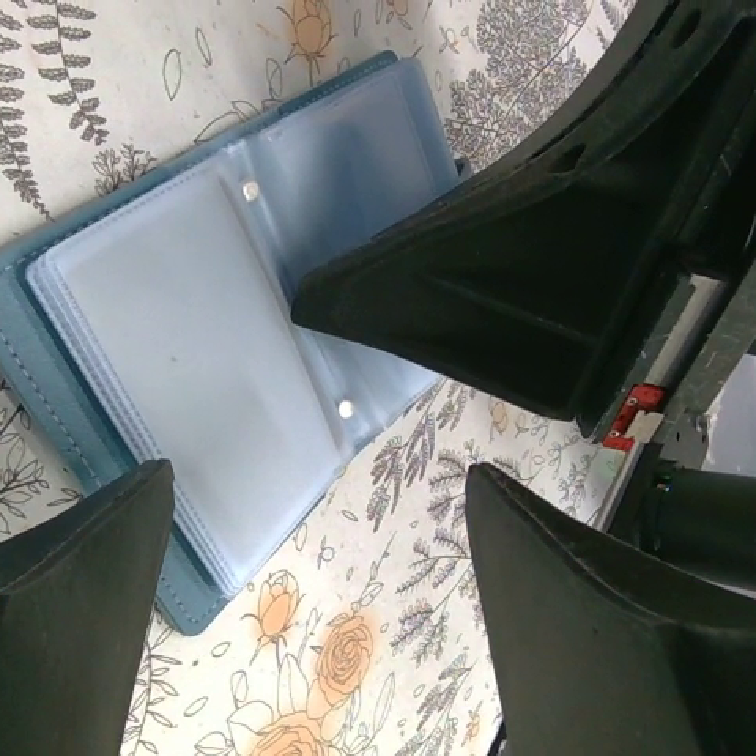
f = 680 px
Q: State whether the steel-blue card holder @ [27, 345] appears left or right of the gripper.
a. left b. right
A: a
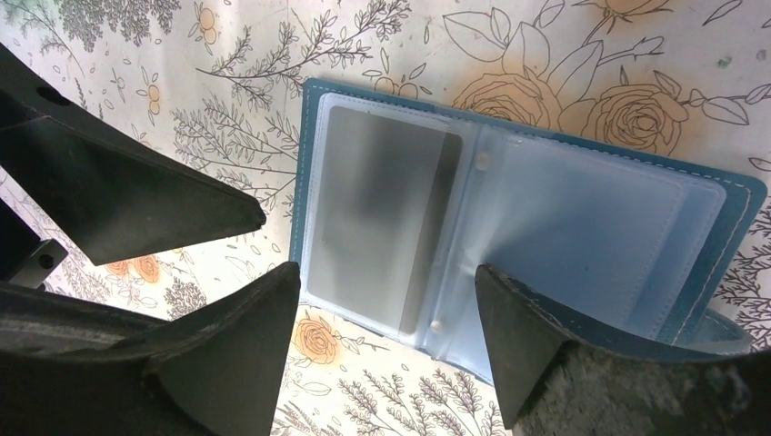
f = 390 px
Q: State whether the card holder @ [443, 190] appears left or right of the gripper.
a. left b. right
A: b
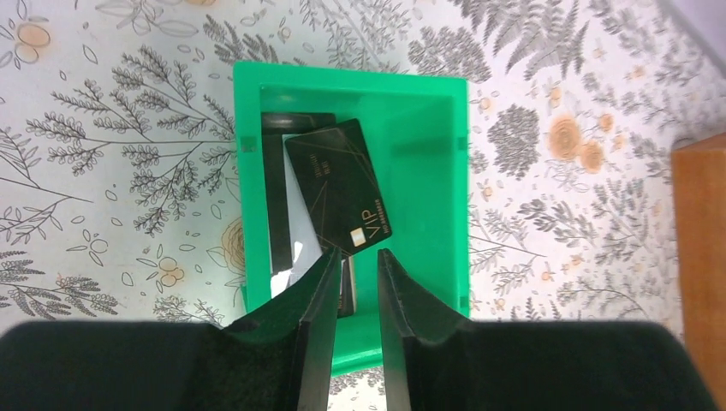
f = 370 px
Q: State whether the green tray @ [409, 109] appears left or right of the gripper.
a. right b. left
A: a
